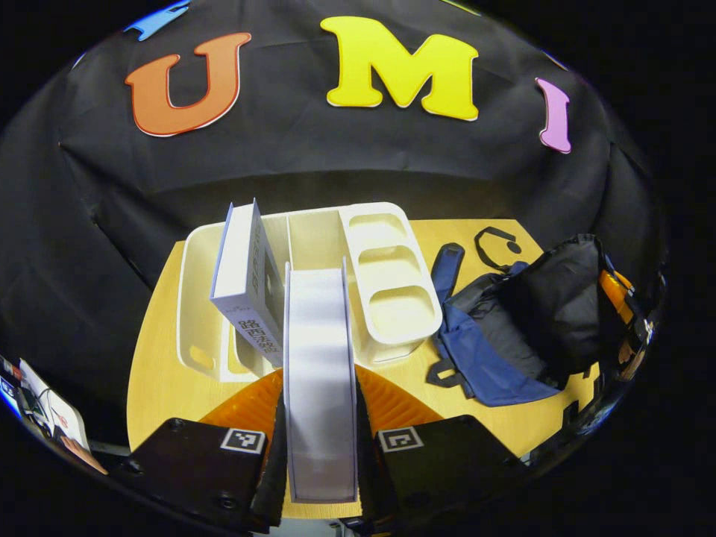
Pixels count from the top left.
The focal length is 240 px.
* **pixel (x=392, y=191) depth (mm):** 551
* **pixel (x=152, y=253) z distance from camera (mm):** 549
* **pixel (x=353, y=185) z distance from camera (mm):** 520
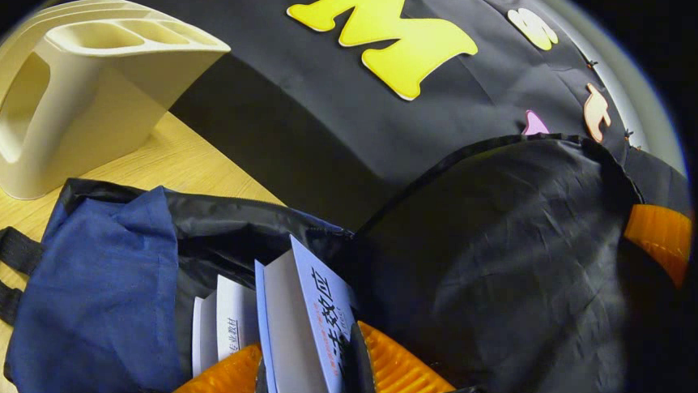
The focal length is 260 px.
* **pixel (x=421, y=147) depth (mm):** 510
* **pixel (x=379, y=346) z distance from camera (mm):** 109
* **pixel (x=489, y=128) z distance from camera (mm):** 513
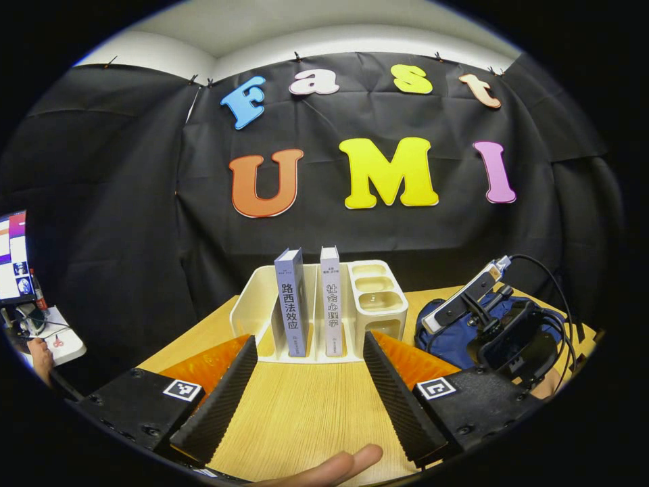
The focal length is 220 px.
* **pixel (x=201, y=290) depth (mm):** 822
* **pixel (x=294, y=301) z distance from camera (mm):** 380
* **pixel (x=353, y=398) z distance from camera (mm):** 265
